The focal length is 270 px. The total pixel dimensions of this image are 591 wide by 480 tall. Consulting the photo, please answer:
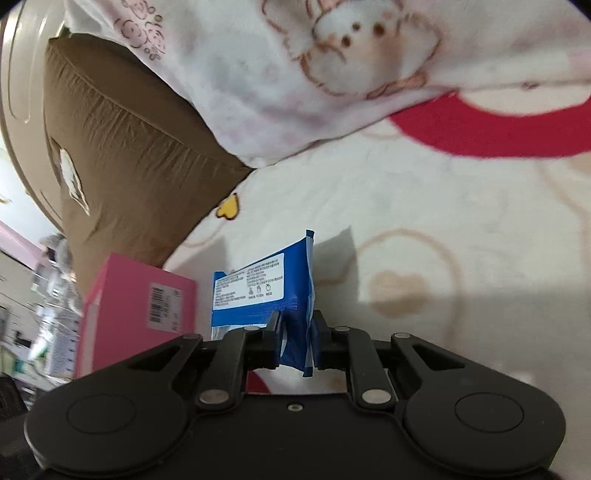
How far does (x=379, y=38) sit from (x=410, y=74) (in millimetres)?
33

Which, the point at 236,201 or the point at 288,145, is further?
the point at 236,201

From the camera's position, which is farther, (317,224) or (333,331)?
(317,224)

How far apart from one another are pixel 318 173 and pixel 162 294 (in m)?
0.19

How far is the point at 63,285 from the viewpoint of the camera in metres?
0.97

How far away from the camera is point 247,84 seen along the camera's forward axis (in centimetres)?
17.8

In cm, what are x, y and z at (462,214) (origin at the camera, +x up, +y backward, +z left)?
(2.2, -12.3, -8.4)

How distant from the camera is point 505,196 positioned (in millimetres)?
107

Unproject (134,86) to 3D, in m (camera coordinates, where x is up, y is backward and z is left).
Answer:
(0.189, -0.223, 0.179)

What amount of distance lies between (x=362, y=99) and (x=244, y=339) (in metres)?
0.17

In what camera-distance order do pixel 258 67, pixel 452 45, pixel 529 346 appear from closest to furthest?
1. pixel 529 346
2. pixel 452 45
3. pixel 258 67

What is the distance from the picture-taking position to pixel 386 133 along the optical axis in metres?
0.17

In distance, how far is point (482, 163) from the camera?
0.393 feet

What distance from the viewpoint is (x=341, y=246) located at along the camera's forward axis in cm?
17.3

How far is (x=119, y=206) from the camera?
299 mm

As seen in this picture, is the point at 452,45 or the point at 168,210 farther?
the point at 168,210

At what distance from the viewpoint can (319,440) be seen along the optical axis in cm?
4.6

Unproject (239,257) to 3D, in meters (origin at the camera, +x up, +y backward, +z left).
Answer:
(0.001, -0.247, 0.052)

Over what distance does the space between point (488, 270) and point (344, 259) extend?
85 mm

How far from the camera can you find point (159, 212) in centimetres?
30.0

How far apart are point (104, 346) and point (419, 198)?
0.27 metres

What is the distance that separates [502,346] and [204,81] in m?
0.27

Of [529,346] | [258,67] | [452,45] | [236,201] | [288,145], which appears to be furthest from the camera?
[236,201]
